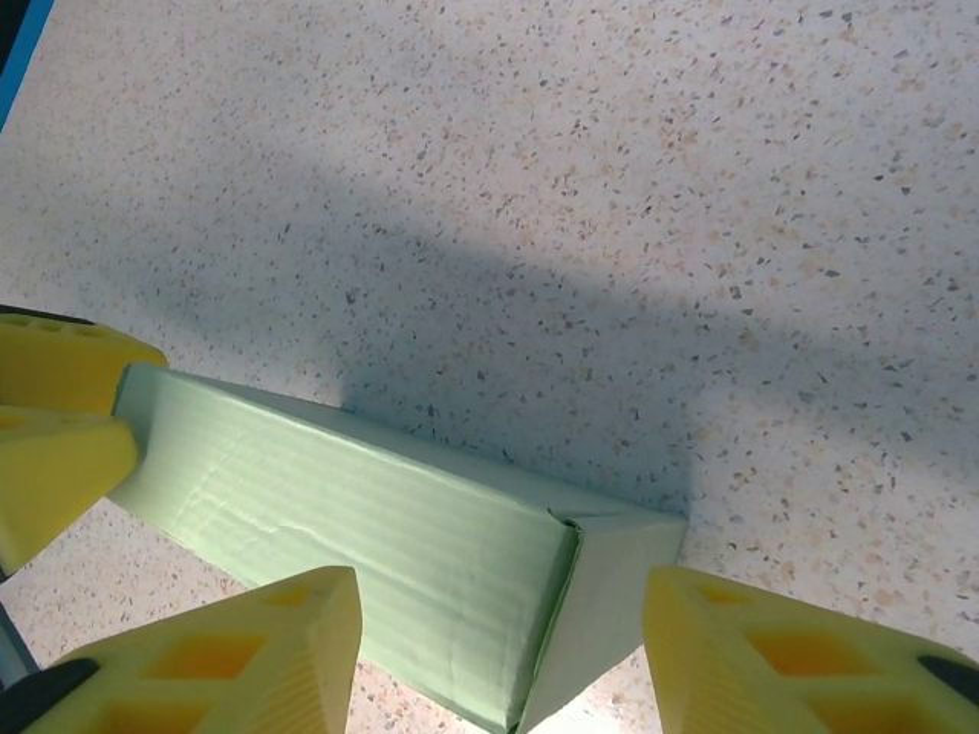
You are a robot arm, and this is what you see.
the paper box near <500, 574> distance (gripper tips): 2 centimeters
